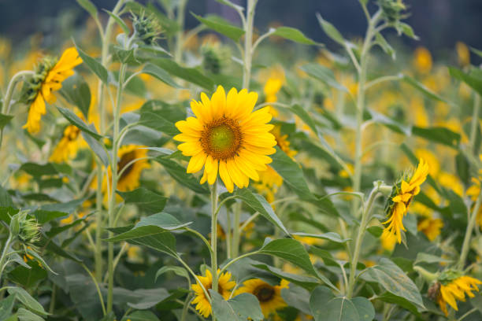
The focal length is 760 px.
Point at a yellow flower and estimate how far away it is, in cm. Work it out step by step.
Location: (227, 138)
Edge pixels: (213, 94), (244, 186)
Size in pixels = sqrt((244 - 213)**2 + (186 - 94)**2) = 97 px
True size ~ 12.0 cm
Distance = focal length * true size / size in pixels = 760 * 12.0 / 97 = 94.0 cm
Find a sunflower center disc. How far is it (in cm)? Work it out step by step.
Location: (221, 138)
Edge pixels: (213, 157), (231, 119)
Size in pixels = sqrt((231 - 213)**2 + (157 - 119)**2) = 42 px
True size ~ 5.3 cm
Distance = focal length * true size / size in pixels = 760 * 5.3 / 42 = 95.9 cm
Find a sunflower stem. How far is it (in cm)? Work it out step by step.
Location: (361, 239)
Edge pixels: (346, 297), (373, 187)
Size in pixels = sqrt((373 - 346)**2 + (297 - 187)**2) = 113 px
True size ~ 15.0 cm
Distance = focal length * true size / size in pixels = 760 * 15.0 / 113 = 100.9 cm
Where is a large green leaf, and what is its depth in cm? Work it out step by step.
Location: (394, 281)
Edge pixels: (371, 267), (423, 302)
Size in pixels = sqrt((423 - 371)**2 + (302 - 267)**2) = 63 px
True size ~ 8.3 cm
Distance = focal length * true size / size in pixels = 760 * 8.3 / 63 = 100.1 cm
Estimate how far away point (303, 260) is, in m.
0.96
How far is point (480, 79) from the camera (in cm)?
124.9
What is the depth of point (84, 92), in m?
1.12
